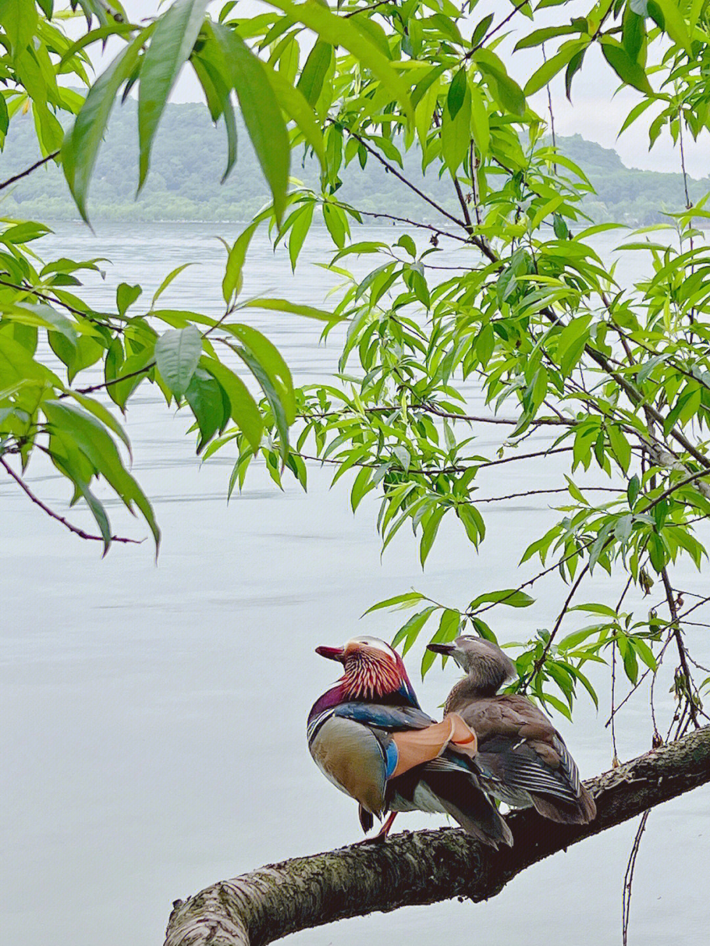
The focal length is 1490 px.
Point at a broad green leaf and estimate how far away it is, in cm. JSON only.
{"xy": [95, 121], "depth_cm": 90.5}
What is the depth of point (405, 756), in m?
1.53
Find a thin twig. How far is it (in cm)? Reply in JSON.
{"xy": [444, 467], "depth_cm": 195.8}
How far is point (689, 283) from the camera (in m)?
1.60
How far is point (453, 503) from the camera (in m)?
1.84
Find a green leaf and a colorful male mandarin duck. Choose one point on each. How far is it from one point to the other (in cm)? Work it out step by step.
Green leaf: at (259, 112), depth ~ 87.1 cm
Colorful male mandarin duck: at (395, 747), depth ~ 154.7 cm
Gap across the image ~ 50.4 cm
Depth gap = 154.7 - 87.1 = 67.6 cm
Straight-line distance = sqrt(gap across the image**2 + depth gap**2) = sqrt(50.4**2 + 67.6**2) = 84.3 cm
